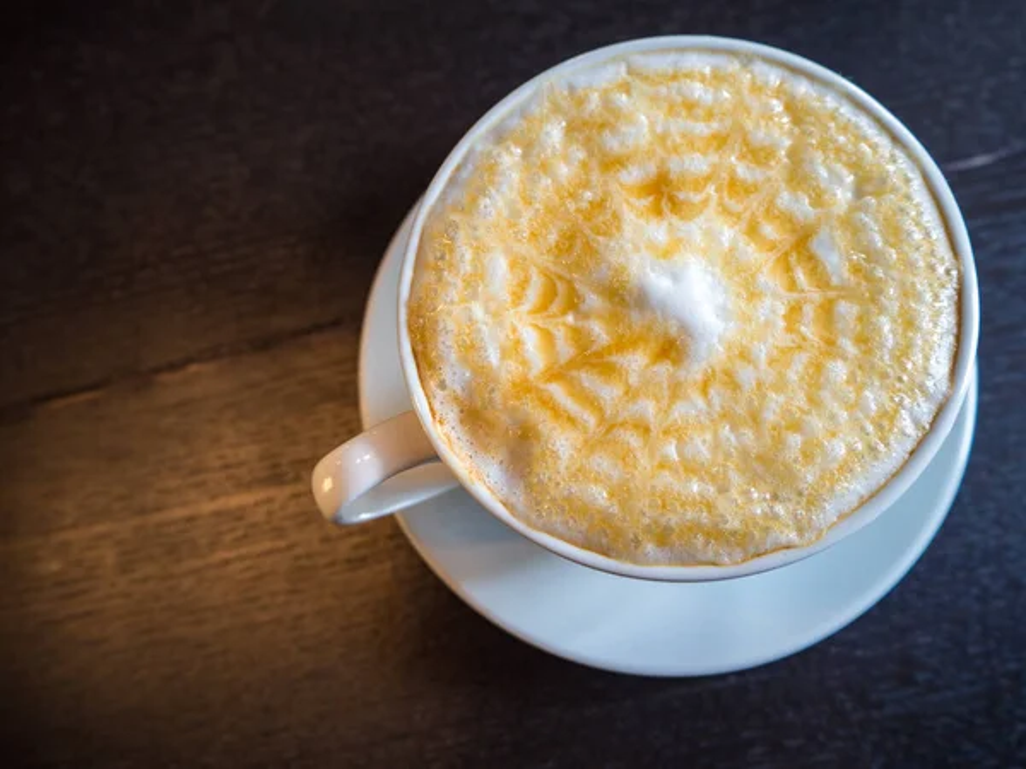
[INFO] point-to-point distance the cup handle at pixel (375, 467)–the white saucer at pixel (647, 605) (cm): 8.0
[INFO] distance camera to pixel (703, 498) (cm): 22.5
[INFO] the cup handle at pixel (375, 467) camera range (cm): 23.4
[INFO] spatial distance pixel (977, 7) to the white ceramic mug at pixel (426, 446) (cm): 20.0
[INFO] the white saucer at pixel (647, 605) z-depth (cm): 27.6
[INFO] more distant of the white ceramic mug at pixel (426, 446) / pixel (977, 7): pixel (977, 7)
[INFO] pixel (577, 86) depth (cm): 24.0
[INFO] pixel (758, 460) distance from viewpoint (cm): 22.6
